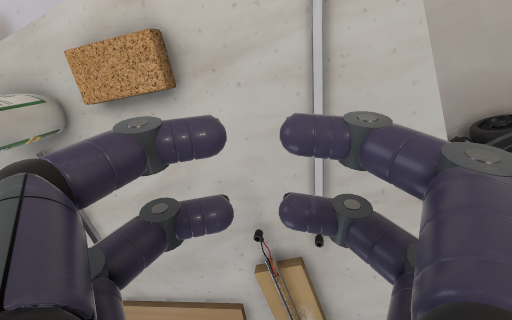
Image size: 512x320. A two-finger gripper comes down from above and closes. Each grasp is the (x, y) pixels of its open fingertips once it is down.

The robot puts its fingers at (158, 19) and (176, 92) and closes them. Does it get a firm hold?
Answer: No

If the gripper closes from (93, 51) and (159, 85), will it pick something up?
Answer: No

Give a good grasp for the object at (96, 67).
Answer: [[113, 30], [138, 104]]

